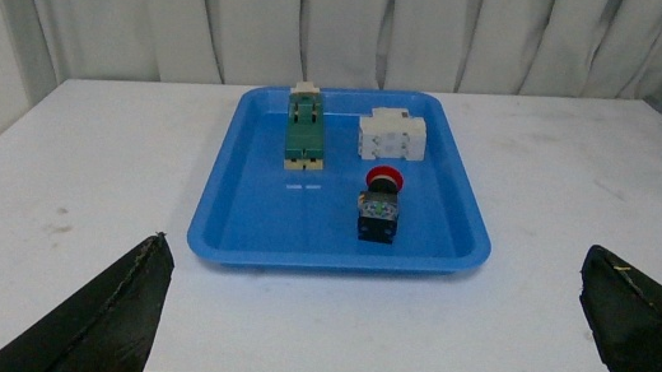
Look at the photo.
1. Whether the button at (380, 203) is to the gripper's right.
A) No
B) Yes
B)
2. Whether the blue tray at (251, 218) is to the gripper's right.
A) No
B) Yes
A)
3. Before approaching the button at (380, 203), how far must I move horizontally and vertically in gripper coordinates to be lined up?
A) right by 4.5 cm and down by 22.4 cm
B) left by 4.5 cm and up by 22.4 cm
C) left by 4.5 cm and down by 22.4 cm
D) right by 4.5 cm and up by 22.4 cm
A)
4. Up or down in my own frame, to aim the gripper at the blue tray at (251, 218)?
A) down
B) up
A)
